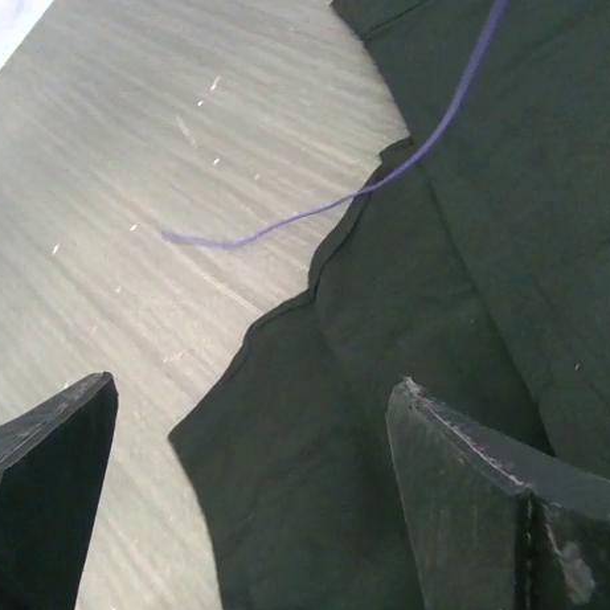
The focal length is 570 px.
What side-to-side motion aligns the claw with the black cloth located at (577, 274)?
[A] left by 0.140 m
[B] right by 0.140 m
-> [B] right by 0.140 m
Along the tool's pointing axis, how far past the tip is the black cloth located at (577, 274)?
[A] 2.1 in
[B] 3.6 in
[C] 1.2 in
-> [B] 3.6 in
